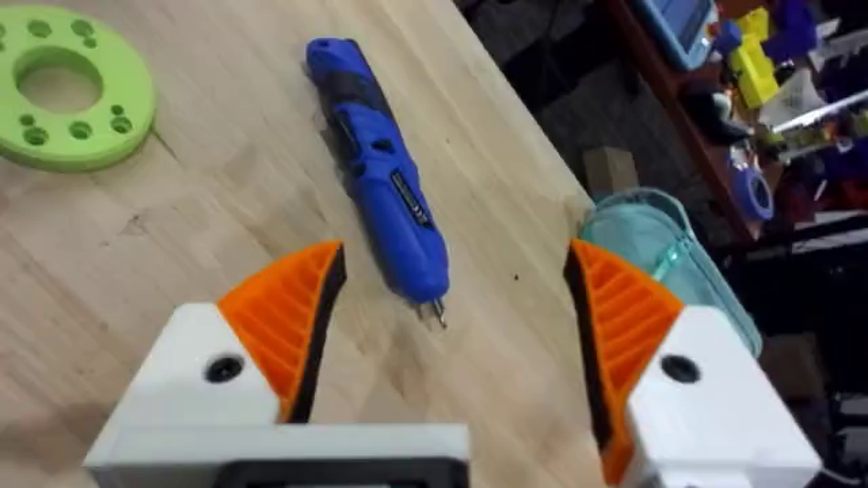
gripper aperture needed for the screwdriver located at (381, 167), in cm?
3.0cm
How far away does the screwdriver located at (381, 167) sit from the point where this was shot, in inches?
7.9in
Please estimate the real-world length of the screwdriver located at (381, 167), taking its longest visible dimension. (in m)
0.116m
